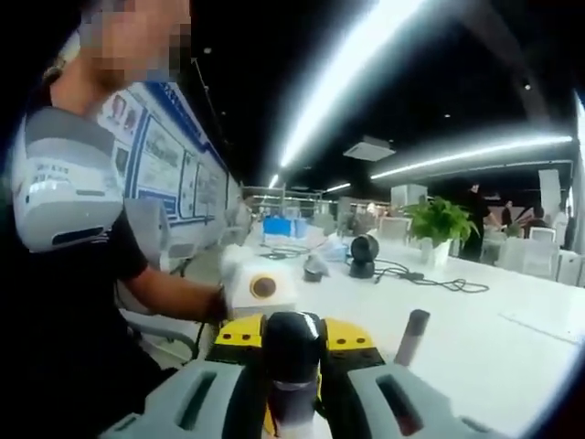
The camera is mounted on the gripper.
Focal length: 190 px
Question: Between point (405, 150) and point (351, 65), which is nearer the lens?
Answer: Point (351, 65)

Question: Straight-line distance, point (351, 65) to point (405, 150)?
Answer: 8.8 ft

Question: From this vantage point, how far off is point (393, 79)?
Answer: 5.6 ft

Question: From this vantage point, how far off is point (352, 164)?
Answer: 16.1 ft

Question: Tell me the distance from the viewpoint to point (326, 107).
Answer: 8.8 ft

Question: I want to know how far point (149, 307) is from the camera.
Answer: 0.9 ft

